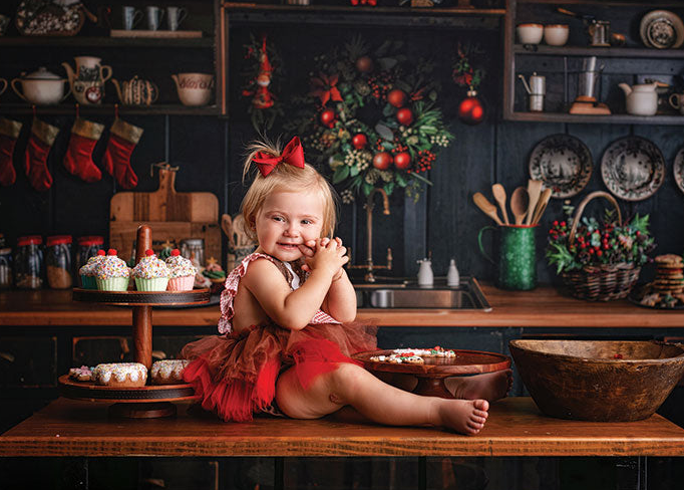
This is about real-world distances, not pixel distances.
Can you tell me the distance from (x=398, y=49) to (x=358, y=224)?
0.84 m

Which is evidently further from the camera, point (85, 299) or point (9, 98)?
point (9, 98)

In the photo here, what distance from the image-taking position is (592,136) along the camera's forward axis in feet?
13.2

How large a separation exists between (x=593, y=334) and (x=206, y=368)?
1.90 metres

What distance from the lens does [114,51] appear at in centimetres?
392

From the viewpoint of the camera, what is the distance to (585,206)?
399 centimetres

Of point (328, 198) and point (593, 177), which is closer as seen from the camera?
point (328, 198)

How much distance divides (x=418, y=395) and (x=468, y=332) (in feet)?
4.96

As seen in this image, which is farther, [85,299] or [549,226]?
[549,226]

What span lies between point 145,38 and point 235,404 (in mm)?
2326

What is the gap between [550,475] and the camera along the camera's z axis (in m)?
3.71

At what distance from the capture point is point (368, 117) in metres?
3.96

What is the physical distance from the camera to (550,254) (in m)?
3.72

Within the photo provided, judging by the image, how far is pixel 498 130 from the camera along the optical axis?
13.1ft

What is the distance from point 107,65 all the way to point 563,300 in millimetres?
2314

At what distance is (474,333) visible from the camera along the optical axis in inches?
127

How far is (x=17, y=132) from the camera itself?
3.87 m

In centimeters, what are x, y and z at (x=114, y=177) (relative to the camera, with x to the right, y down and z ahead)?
(-106, -32, 396)

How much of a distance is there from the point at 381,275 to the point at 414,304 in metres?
0.23

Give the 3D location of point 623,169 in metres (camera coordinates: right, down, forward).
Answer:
(1.35, -0.36, 4.00)

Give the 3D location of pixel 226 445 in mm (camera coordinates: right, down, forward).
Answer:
(-223, 386, 1631)
